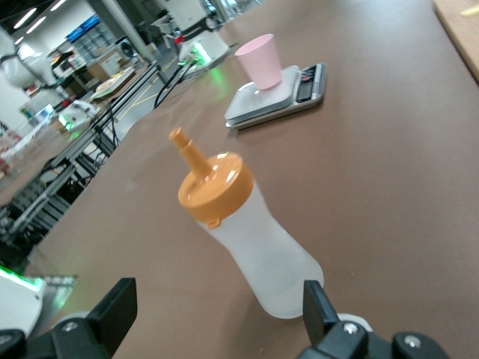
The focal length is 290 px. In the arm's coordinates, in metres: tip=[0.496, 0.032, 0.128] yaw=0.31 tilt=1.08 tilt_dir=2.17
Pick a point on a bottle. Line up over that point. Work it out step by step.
Bottle: pixel (220, 194)
Spot straight below the gripper: below the image
Error right in the image: about 0.013 m
Error up in the image: about 0.045 m
Image right, in the arm's axes = (cos(yaw), sin(yaw)) = (cos(0.31), sin(0.31)) = (0.952, 0.305)
Image up, in the arm's axes = (-sin(yaw), cos(yaw)) = (-0.305, 0.952)
Move = error right * image right + error up * image up = 0.013 * (0.952, 0.305) + 0.045 * (-0.305, 0.952) = (-0.001, 0.047) m
Target = tip + move = (0.496, 0.032) + (-0.001, 0.047) = (0.495, 0.079) m
Length of the move = sqrt((-0.001)^2 + 0.047^2) = 0.047 m
Lined up before the move (within 0.02 m)? 0.047 >= 0.02, so no
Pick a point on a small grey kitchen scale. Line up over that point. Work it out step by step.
Small grey kitchen scale: pixel (253, 106)
Spot straight below the gripper: below the image
Error right in the image: about -0.006 m
Error up in the image: about 0.434 m
Image right, in the arm's axes = (cos(yaw), sin(yaw)) = (cos(0.31), sin(0.31)) = (0.952, 0.305)
Image up, in the arm's axes = (-sin(yaw), cos(yaw)) = (-0.305, 0.952)
Move = error right * image right + error up * image up = -0.006 * (0.952, 0.305) + 0.434 * (-0.305, 0.952) = (-0.138, 0.411) m
Target = tip + move = (0.496, 0.032) + (-0.138, 0.411) = (0.358, 0.443) m
Length of the move = sqrt((-0.138)^2 + 0.411^2) = 0.434 m
Lined up before the move (within 0.02 m)? 0.434 >= 0.02, so no
